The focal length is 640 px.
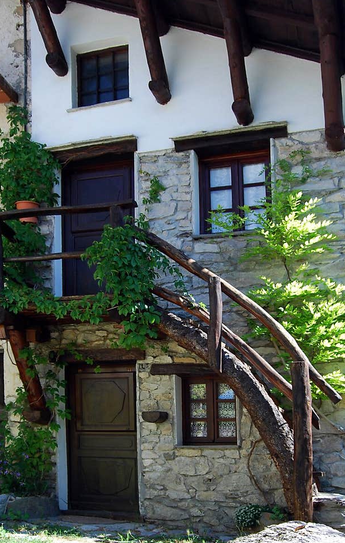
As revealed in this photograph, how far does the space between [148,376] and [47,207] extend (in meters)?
2.32

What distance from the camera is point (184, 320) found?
6.66m

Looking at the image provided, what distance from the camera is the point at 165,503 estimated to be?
7.14 meters

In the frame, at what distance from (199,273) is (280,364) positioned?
4.84 feet

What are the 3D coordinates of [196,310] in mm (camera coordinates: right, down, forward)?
(247, 397, 6519)

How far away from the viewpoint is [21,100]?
864 centimetres

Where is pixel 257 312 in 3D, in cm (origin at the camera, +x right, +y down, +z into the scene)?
(80, 38, 602)

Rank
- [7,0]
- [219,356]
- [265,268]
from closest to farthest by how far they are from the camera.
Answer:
[219,356] → [265,268] → [7,0]

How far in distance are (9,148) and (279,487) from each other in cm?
516

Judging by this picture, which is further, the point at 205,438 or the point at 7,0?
the point at 7,0

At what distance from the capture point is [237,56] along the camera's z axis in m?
7.10

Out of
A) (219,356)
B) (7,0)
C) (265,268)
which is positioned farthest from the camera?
(7,0)

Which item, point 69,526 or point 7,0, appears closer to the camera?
point 69,526

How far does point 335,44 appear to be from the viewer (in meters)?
6.55

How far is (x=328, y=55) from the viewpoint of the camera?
660 centimetres

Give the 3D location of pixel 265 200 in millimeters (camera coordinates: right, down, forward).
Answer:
(1057, -808, 7366)

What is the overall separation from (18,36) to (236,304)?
15.5ft

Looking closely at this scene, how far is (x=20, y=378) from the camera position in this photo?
7900 mm

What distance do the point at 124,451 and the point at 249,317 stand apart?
2.27m

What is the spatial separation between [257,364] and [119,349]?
2.24 m

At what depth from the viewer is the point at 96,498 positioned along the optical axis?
773 cm

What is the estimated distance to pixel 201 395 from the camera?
24.5 feet

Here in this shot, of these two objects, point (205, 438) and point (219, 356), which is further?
point (205, 438)
